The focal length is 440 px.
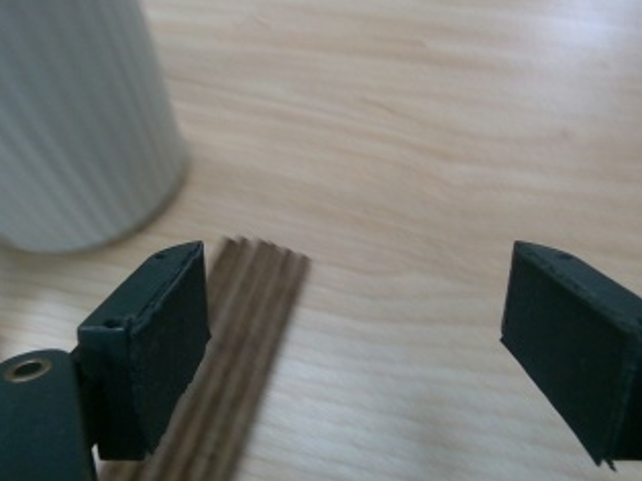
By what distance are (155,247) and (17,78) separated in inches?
2.99

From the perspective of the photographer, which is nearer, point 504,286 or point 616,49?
point 504,286

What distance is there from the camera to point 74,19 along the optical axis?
0.365 feet

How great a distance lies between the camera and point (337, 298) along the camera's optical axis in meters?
0.157

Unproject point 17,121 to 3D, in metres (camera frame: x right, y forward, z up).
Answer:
(-0.080, 0.116, 0.032)

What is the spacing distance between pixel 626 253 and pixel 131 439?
179 millimetres

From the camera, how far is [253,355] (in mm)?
142

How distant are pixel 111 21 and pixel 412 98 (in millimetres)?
144

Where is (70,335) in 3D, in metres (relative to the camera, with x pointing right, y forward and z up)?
(-0.085, 0.149, -0.032)

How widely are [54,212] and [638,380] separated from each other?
0.160 meters

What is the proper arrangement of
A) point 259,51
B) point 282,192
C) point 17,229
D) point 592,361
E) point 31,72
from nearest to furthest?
point 592,361
point 31,72
point 17,229
point 282,192
point 259,51

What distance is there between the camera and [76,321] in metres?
0.152

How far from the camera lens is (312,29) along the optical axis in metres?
0.258

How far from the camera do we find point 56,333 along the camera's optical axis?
5.90 inches

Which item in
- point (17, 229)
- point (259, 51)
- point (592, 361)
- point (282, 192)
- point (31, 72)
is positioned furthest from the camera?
point (259, 51)

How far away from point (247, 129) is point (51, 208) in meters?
0.094

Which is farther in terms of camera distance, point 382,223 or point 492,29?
point 492,29

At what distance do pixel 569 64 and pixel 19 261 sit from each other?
0.913ft

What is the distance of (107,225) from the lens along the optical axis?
0.523 feet

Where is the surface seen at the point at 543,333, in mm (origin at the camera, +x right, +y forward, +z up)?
(43, 85, -18)

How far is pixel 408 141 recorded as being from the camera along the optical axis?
0.203 m

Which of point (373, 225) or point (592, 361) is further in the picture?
point (373, 225)

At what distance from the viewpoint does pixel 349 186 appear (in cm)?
18.7
